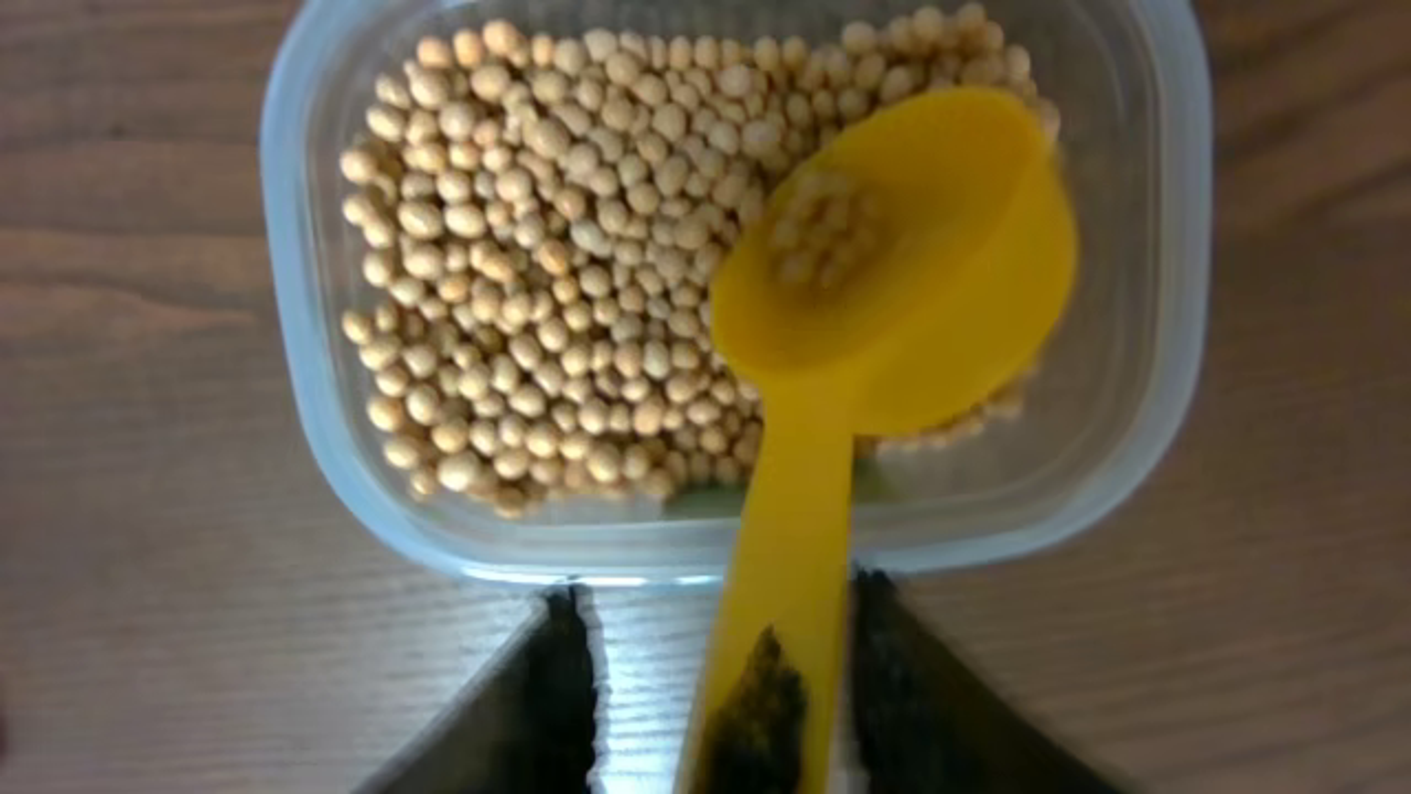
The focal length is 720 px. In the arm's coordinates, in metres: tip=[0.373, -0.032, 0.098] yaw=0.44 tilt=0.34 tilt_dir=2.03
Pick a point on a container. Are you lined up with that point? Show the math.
Container: at (982, 499)
Spot straight below the gripper: (700, 558)
Offset right in the picture ~ 0.053 m
Offset up in the picture ~ 0.012 m
Picture right, in the arm's axes = (cos(yaw), sin(yaw)) = (cos(0.44), sin(0.44)) = (0.905, 0.426)
Picture up, in the arm's axes = (-sin(yaw), cos(yaw)) = (-0.426, 0.905)
Move = offset right * picture right + offset up * picture up = 0.053 * (0.905, 0.426) + 0.012 * (-0.426, 0.905) = (0.043, 0.033) m
New position = tip + move = (0.373, -0.032) + (0.043, 0.033) = (0.416, 0.001) m
Length of the move = sqrt(0.043**2 + 0.033**2) = 0.054 m
Lined up (within 0.02 m)? 0.054 >= 0.02, so no
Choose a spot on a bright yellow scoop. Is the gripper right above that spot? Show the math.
Bright yellow scoop: at (878, 353)
Spot straight below the gripper: (700, 558)
Offset right in the picture ~ 0.029 m
Offset up in the picture ~ 0.039 m
Picture right, in the arm's axes = (cos(yaw), sin(yaw)) = (cos(0.44), sin(0.44)) = (0.905, 0.426)
Picture up, in the arm's axes = (-sin(yaw), cos(yaw)) = (-0.426, 0.905)
Move = offset right * picture right + offset up * picture up = 0.029 * (0.905, 0.426) + 0.039 * (-0.426, 0.905) = (0.010, 0.048) m
New position = tip + move = (0.373, -0.032) + (0.010, 0.048) = (0.383, 0.016) m
Length of the move = sqrt(0.010**2 + 0.048**2) = 0.049 m
Lined up (within 0.02 m)? 0.049 >= 0.02, so no
